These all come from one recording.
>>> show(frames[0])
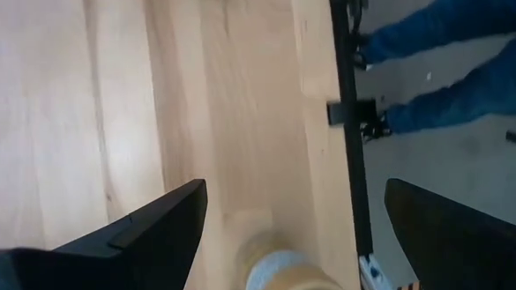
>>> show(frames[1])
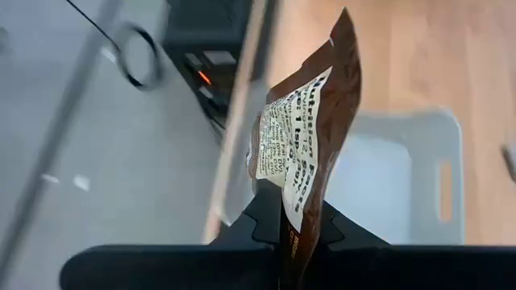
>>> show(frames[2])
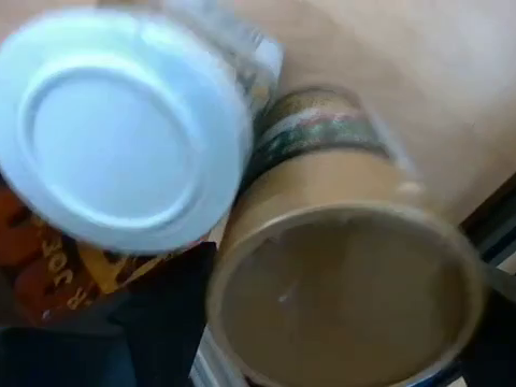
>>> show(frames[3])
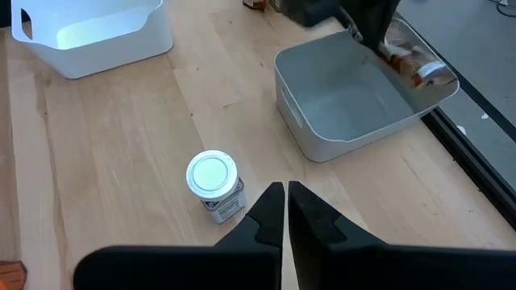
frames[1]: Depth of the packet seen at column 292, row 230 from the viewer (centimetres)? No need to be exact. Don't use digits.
seven centimetres
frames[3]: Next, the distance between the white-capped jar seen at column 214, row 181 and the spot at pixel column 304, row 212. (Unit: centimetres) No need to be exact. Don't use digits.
sixteen centimetres
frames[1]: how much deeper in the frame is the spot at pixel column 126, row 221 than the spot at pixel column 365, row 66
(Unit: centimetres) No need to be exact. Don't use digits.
eighty-two centimetres
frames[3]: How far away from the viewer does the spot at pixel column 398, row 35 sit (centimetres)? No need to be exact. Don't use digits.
thirty centimetres
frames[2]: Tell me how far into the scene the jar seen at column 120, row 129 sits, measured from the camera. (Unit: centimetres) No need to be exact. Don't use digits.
six centimetres
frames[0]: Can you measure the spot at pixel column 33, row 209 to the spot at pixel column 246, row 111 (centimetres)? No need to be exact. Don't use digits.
nineteen centimetres
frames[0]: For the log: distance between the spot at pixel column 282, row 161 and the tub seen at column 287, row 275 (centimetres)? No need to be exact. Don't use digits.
twelve centimetres
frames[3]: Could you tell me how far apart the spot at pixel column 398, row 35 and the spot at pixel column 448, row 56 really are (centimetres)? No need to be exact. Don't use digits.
one hundred sixty-three centimetres
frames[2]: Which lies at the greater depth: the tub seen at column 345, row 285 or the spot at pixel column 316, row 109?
the spot at pixel column 316, row 109
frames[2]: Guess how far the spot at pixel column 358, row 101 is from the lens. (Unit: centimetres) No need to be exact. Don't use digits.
sixteen centimetres
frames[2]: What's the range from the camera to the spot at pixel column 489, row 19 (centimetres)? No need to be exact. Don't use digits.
thirteen centimetres
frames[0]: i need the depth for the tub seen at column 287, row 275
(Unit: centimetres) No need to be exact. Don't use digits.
eighteen centimetres
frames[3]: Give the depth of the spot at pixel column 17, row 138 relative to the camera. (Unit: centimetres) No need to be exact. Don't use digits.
thirty-six centimetres
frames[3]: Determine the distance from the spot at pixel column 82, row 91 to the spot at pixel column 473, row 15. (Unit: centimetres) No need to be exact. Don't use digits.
two hundred twenty-six centimetres
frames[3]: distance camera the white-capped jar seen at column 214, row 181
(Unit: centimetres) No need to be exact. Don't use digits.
twenty-two centimetres
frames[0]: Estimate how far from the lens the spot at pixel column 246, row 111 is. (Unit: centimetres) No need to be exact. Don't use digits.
twenty-seven centimetres
